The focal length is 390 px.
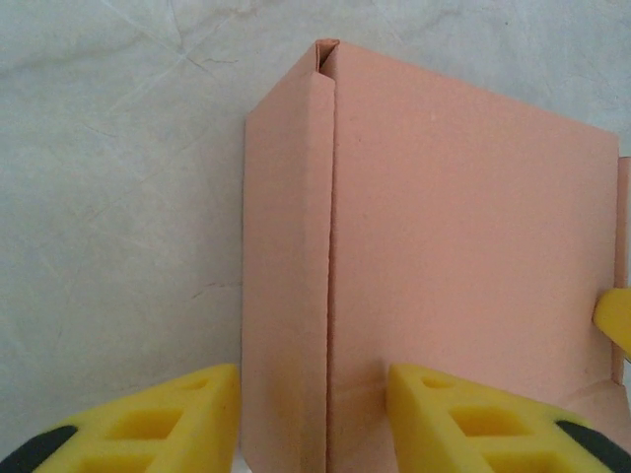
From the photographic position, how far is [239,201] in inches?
4.51

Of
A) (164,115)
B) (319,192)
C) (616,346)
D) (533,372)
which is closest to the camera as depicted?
(319,192)

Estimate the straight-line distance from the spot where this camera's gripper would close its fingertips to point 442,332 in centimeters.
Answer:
3.7

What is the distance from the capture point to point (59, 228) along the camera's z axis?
0.09 m

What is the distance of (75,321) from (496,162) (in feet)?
0.40

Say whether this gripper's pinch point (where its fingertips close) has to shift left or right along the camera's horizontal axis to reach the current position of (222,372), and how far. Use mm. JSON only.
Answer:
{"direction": "left", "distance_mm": 20}

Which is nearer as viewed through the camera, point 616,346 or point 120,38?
point 120,38

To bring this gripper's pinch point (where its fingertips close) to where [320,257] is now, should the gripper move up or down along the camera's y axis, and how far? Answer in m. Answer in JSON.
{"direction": "up", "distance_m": 0.031}

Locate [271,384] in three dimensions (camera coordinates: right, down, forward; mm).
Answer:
(-9, 36, 95)

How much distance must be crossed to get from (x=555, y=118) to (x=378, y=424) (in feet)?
0.38

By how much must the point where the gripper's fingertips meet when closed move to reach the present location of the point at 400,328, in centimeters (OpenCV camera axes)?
(2.1, -1.3, 0.2)

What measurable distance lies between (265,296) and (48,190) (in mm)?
57

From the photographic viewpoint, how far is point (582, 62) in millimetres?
220

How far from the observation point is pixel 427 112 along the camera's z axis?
0.319ft

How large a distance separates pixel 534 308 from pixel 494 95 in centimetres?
6.9

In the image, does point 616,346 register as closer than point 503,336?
No

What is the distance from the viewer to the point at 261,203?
0.10 meters

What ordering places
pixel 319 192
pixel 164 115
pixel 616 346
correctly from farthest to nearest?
1. pixel 616 346
2. pixel 164 115
3. pixel 319 192

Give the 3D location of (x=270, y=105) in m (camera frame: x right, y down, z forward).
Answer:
(-0.010, -0.033, 0.097)

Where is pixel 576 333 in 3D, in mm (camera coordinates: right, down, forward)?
(97, 35, 140)

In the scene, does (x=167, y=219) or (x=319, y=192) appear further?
(x=167, y=219)

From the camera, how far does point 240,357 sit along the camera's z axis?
115 millimetres

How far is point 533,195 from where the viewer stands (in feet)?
0.41

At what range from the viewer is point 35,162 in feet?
0.29

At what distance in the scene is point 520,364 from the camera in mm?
122

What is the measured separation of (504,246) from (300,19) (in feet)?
0.32

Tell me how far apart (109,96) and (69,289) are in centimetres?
4.9
